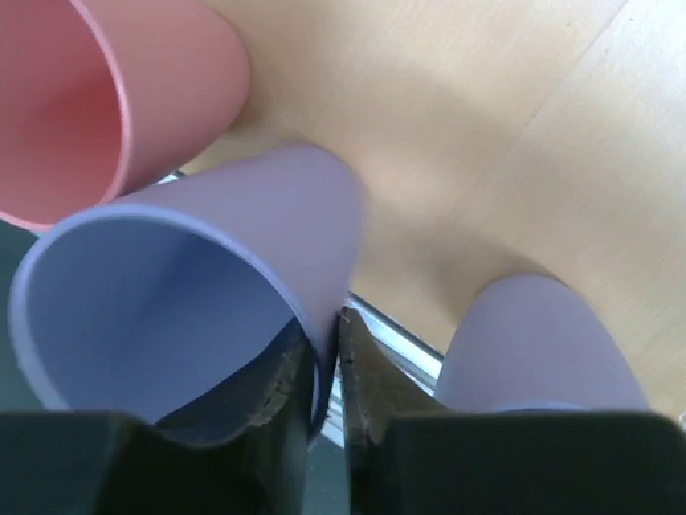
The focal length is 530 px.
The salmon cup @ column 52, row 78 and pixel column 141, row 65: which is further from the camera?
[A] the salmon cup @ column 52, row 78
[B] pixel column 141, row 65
[A] the salmon cup @ column 52, row 78
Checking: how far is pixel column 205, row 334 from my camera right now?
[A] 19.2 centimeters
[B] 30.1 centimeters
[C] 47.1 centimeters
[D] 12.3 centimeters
[A] 19.2 centimeters
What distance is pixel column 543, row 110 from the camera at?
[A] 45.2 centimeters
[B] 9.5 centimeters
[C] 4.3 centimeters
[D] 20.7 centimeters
[D] 20.7 centimeters
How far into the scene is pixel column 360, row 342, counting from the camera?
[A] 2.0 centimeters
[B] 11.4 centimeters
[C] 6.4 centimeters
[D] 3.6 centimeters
[B] 11.4 centimeters
